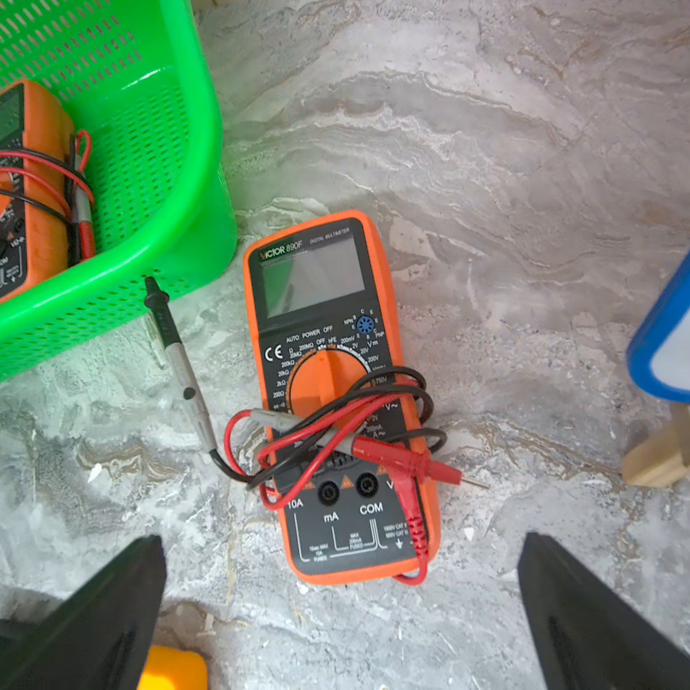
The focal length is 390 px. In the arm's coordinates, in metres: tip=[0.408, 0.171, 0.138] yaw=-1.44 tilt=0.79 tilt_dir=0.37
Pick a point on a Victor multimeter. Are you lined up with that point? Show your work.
Victor multimeter: pixel (319, 291)
Going straight down, the gripper lands at: (392, 517)
Error right in the picture ≈ -0.036 m
Error up in the picture ≈ 0.105 m
Picture right, in the arm's axes = (cos(yaw), sin(yaw)) = (cos(-1.44), sin(-1.44)) = (0.130, -0.991)
Picture up, in the arm's axes = (-sin(yaw), cos(yaw)) = (0.991, 0.130)
Move = error right * picture right + error up * picture up = -0.036 * (0.130, -0.991) + 0.105 * (0.991, 0.130) = (0.099, 0.049) m
Goal = tip + move = (0.408, 0.171) + (0.099, 0.049) = (0.507, 0.220) m
Distance to move = sqrt(0.099^2 + 0.049^2) = 0.110 m
Lined up (within 0.02 m)? 0.110 >= 0.02, so no
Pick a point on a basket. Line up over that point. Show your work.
Basket: pixel (116, 53)
Going straight down, the gripper lands at: (392, 517)
Error right in the picture ≈ -0.215 m
Error up in the picture ≈ 0.320 m
Picture right, in the arm's axes = (cos(yaw), sin(yaw)) = (cos(-1.44), sin(-1.44)) = (0.130, -0.991)
Picture up, in the arm's axes = (-sin(yaw), cos(yaw)) = (0.991, 0.130)
Move = error right * picture right + error up * picture up = -0.215 * (0.130, -0.991) + 0.320 * (0.991, 0.130) = (0.289, 0.255) m
Goal = tip + move = (0.408, 0.171) + (0.289, 0.255) = (0.697, 0.426) m
Distance to move = sqrt(0.289^2 + 0.255^2) = 0.385 m
Lined up before the move (within 0.02 m)? 0.385 >= 0.02, so no
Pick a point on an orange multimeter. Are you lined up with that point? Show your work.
Orange multimeter: pixel (24, 118)
Going straight down, the gripper lands at: (392, 517)
Error right in the picture ≈ -0.252 m
Error up in the picture ≈ 0.240 m
Picture right, in the arm's axes = (cos(yaw), sin(yaw)) = (cos(-1.44), sin(-1.44)) = (0.130, -0.991)
Picture up, in the arm's axes = (-sin(yaw), cos(yaw)) = (0.991, 0.130)
Move = error right * picture right + error up * picture up = -0.252 * (0.130, -0.991) + 0.240 * (0.991, 0.130) = (0.205, 0.281) m
Goal = tip + move = (0.408, 0.171) + (0.205, 0.281) = (0.613, 0.452) m
Distance to move = sqrt(0.205^2 + 0.281^2) = 0.348 m
Lined up (within 0.02 m)? 0.348 >= 0.02, so no
